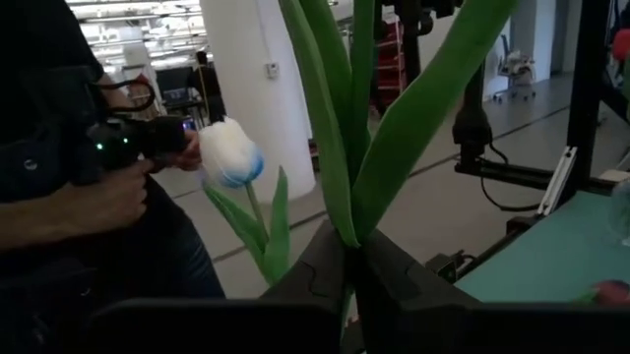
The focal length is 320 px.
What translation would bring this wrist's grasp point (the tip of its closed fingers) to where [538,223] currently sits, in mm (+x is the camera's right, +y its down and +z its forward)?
(396, 65, 474)

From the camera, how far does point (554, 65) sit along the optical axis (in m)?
5.012

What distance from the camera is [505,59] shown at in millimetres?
5090

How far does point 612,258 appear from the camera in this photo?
47.7 cm

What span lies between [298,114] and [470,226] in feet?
5.169

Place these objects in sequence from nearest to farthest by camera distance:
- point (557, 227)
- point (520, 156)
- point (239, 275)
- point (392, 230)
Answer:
point (557, 227), point (239, 275), point (392, 230), point (520, 156)

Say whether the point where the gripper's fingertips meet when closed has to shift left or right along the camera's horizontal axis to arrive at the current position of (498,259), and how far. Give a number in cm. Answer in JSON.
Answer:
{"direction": "right", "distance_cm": 28.4}

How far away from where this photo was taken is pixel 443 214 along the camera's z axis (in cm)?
236.2

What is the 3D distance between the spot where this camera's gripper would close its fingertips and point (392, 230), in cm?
228.7

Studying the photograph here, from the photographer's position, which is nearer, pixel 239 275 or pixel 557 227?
pixel 557 227

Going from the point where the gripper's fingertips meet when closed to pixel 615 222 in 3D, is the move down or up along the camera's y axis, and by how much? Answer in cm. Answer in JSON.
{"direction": "down", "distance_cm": 5.3}

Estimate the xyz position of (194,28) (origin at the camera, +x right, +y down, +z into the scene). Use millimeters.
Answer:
(-1673, -2050, 4334)

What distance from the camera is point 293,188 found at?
286.5 cm

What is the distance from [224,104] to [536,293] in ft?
8.356

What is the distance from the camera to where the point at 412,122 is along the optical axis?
0.304 ft

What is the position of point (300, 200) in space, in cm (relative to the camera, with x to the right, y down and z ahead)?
(-14.6, 19.3, 285.0)

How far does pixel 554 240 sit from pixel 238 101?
7.830ft

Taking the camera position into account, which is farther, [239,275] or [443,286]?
[239,275]

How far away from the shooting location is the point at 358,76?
97mm

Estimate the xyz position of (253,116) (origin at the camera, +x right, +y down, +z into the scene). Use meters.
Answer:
(-0.515, -0.500, 2.593)

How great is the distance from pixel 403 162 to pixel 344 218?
0.024 metres

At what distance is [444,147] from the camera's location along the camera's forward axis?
373.0 centimetres

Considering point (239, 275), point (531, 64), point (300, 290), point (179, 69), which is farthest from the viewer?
point (531, 64)

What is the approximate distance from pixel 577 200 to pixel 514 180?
149 millimetres

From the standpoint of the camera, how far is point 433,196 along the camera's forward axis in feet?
8.760

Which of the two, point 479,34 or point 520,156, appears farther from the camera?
point 520,156

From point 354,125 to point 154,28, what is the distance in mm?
5070
